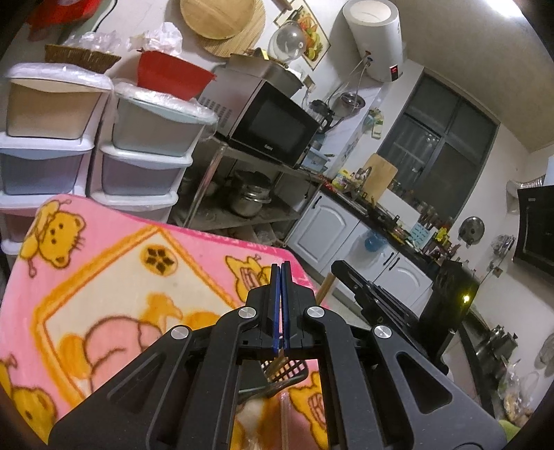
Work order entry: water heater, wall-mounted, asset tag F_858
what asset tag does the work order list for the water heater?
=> The work order lists asset tag F_858 for the water heater.
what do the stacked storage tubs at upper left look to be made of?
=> They look like they're made of plastic.
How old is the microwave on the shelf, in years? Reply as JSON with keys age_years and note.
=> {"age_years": null, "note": "can't tell the microwave's age from a photo"}
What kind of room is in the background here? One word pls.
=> Kitchen
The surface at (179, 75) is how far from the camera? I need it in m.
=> 0.46 m
